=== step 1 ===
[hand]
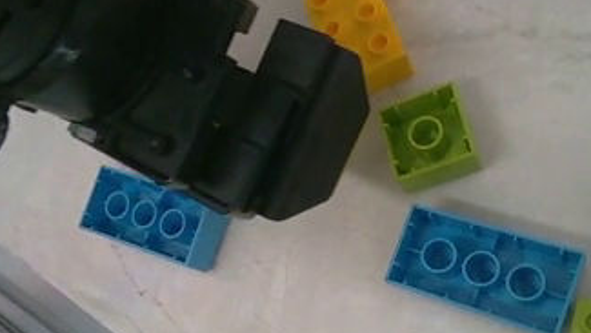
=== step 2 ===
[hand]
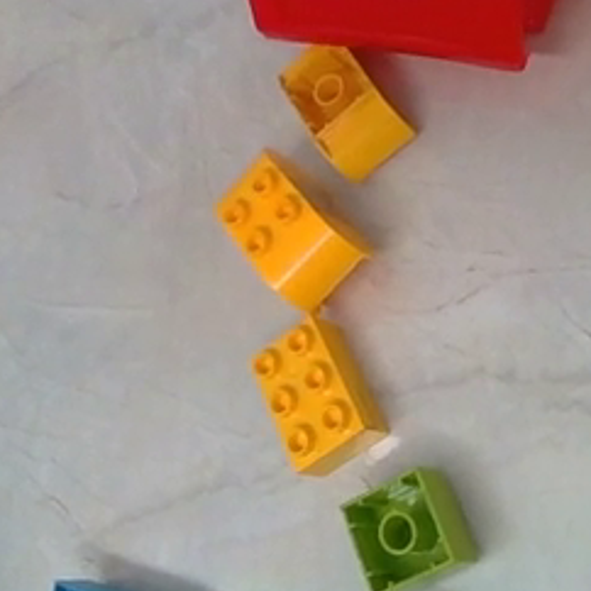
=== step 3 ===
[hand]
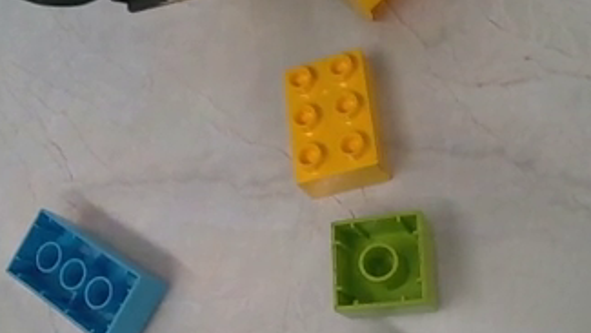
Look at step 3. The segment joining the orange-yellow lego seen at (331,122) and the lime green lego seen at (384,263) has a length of 2 inches.
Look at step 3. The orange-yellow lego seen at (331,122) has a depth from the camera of 10 inches.
